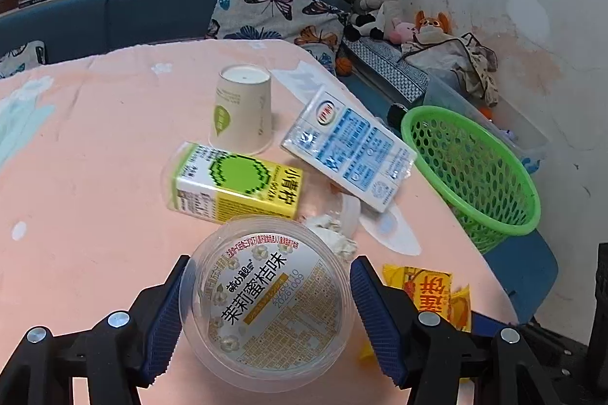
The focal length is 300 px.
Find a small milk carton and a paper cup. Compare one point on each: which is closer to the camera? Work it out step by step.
Small milk carton: at (335, 136), depth ≈ 24.3 cm
Paper cup: at (241, 127), depth ≈ 29.7 cm
Comparison: 24.3 < 29.7
Answer: small milk carton
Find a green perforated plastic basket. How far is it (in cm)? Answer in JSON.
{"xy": [489, 191], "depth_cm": 45.7}
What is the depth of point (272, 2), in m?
1.082
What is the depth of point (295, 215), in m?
0.223
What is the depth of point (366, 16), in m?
1.202
